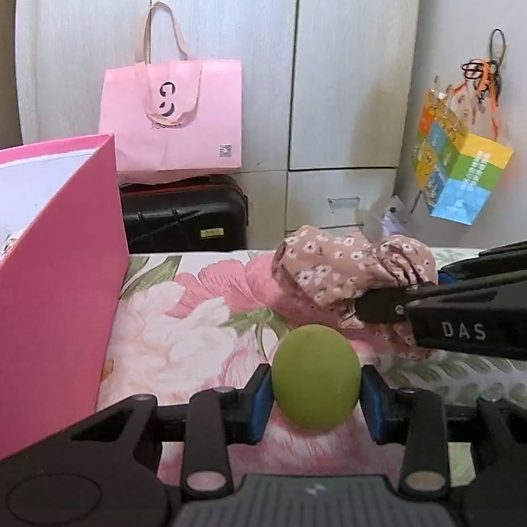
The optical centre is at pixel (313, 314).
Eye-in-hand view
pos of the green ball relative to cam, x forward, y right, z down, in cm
12.6, 0.1, 2.8
